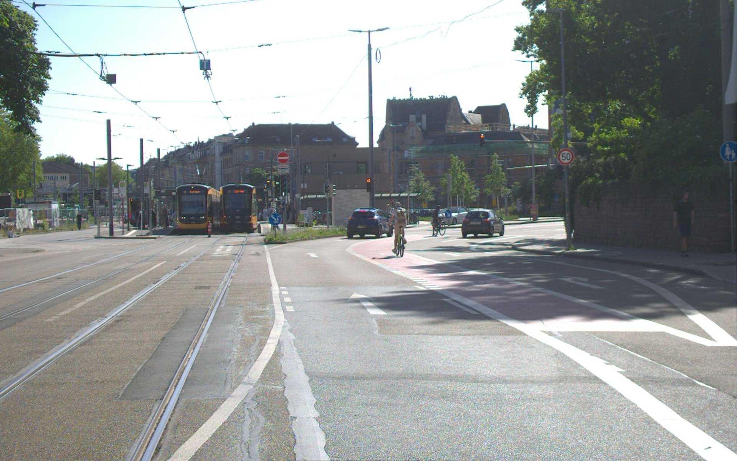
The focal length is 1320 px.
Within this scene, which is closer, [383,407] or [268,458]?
[268,458]

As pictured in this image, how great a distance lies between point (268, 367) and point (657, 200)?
113 ft

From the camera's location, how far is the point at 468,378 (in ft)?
39.4

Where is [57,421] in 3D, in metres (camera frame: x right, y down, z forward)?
(-2.24, 1.41, 9.55)

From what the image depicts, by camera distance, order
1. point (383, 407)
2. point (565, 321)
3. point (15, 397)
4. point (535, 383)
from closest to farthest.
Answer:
point (383, 407)
point (15, 397)
point (535, 383)
point (565, 321)

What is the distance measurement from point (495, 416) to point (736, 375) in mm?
3825

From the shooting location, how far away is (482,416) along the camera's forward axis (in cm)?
978

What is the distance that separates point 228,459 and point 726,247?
32718 mm

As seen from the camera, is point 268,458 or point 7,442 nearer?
point 268,458

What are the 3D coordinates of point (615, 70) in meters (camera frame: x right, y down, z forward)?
(9.59, -5.95, 50.56)

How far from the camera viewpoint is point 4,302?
74.3 feet

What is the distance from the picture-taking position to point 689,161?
42.8 metres

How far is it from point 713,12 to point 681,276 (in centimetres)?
2404

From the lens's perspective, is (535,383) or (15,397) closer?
(15,397)

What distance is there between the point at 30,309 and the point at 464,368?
409 inches

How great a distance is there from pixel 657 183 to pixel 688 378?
110ft

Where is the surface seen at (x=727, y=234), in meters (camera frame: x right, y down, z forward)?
(10.57, 0.26, 38.44)

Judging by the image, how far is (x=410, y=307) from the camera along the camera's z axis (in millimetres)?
19940

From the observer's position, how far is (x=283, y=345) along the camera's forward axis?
1471 cm

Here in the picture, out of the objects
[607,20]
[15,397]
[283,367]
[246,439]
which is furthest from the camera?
[607,20]

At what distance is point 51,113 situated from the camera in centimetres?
4869

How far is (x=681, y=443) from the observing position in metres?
8.82

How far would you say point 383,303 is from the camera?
2071 cm
